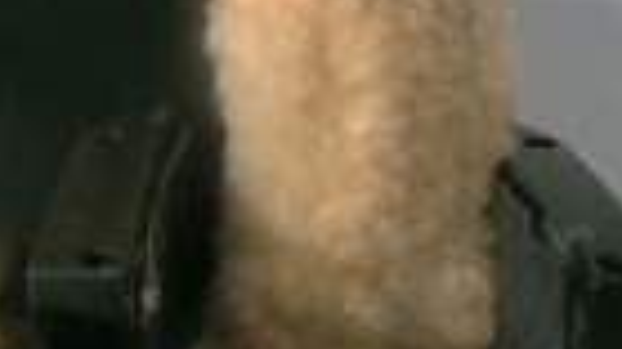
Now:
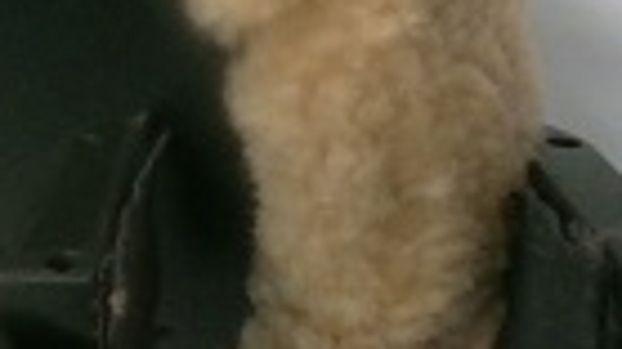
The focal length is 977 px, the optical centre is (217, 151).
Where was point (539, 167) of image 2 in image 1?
on the gripper
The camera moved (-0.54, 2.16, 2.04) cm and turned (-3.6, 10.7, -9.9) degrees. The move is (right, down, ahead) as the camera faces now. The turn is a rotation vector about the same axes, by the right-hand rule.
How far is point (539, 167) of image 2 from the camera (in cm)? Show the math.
In image 1: it moves with the camera, so can't triangulate
Depth by eye: about 8.8 cm
